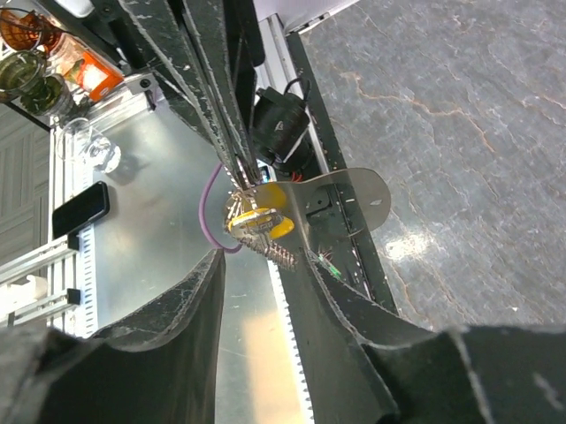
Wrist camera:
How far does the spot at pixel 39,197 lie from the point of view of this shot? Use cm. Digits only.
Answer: 208.1
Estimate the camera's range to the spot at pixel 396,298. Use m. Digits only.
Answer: 0.493
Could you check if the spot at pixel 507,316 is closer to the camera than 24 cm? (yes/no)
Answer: no
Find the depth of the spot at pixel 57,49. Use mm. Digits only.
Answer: 848
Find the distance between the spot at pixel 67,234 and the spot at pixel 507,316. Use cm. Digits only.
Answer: 73.3
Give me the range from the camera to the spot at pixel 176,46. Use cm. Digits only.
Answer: 15.3
